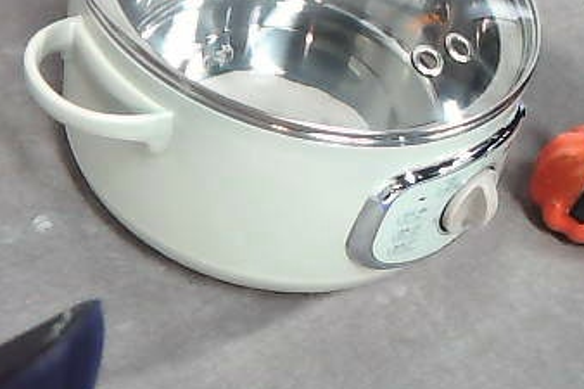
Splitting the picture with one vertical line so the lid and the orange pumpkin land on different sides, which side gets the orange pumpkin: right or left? Right
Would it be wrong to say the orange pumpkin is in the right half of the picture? No
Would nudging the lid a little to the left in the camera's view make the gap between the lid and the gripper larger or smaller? Larger
